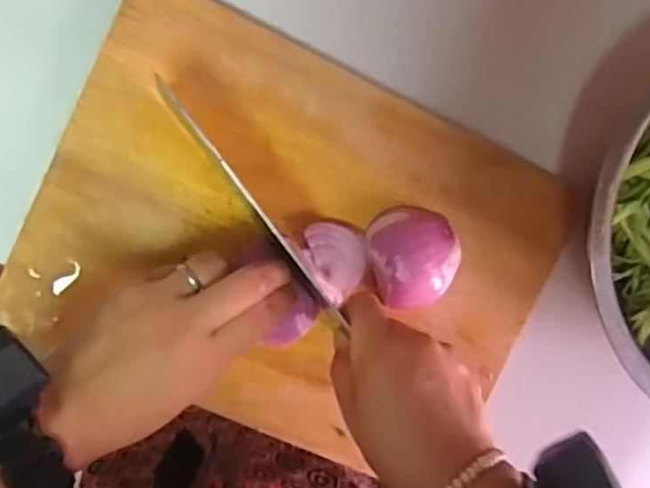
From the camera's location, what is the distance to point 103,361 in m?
0.32

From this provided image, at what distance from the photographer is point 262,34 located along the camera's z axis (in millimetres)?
412

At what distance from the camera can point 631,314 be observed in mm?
483

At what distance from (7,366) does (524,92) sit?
574 mm

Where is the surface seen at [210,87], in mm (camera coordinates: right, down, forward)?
(-75, -104, 412)

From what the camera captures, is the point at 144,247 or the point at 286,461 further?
the point at 286,461

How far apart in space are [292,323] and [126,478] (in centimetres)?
20.7

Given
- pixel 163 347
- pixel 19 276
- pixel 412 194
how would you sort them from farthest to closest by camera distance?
pixel 412 194, pixel 19 276, pixel 163 347

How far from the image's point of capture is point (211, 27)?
0.41 metres

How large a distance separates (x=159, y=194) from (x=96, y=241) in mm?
53

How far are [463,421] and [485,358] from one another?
13.2 centimetres

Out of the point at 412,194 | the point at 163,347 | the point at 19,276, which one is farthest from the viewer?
the point at 412,194

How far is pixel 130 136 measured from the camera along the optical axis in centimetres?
40.7

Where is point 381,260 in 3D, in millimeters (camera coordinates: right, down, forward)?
(38, 11, 420)

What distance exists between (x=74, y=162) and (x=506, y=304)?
31.7 cm

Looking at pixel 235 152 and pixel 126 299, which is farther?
pixel 235 152

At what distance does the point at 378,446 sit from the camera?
341 mm

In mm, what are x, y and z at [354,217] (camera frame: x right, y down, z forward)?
(21, -19, 444)

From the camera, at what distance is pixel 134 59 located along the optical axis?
1.309 ft

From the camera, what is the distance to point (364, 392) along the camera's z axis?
0.35 metres

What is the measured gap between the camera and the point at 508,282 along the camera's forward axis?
1.503 feet

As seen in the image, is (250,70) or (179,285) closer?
(179,285)

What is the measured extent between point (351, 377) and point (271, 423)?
11.4cm
